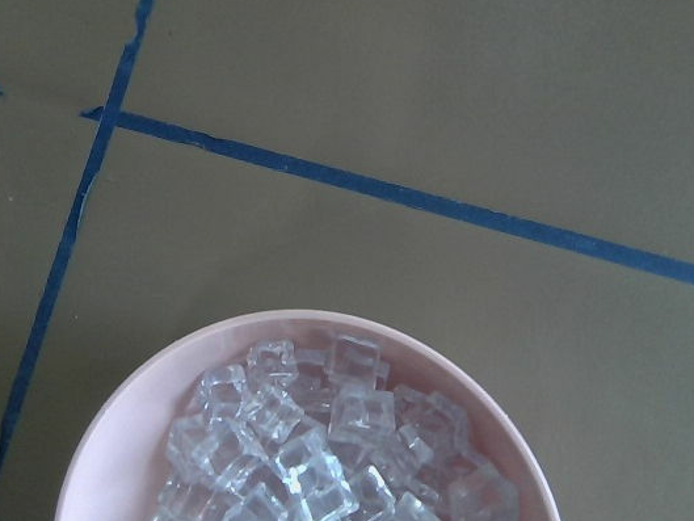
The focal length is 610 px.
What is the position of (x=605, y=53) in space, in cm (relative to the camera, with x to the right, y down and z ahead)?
(13.9, -11.1, 32.7)

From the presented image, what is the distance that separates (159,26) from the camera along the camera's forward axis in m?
0.365

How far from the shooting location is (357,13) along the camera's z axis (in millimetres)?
348

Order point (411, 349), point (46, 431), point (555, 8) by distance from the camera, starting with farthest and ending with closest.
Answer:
point (46, 431) → point (555, 8) → point (411, 349)

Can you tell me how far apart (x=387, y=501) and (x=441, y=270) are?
0.124m

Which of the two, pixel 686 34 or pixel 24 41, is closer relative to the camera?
pixel 686 34

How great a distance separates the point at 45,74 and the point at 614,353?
1.209ft

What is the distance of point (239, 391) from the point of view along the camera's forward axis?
0.285m

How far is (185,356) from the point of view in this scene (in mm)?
256

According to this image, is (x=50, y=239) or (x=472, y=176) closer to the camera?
(x=472, y=176)

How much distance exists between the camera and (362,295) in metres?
0.335

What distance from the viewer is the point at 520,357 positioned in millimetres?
320

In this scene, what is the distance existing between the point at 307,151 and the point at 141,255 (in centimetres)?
11.5

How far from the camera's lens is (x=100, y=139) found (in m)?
0.365

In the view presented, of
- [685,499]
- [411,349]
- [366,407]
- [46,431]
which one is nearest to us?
[411,349]

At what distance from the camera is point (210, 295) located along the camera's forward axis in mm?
347

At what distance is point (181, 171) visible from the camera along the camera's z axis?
35.6 centimetres

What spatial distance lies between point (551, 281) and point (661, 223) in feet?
0.208

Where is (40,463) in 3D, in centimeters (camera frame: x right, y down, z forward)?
(-18.0, 11.9, 35.4)

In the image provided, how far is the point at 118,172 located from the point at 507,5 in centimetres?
24.3

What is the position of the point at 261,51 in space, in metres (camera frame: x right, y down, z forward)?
(-0.050, -0.122, 0.355)

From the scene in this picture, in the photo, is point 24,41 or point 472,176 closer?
point 472,176

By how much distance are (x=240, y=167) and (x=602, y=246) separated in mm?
204
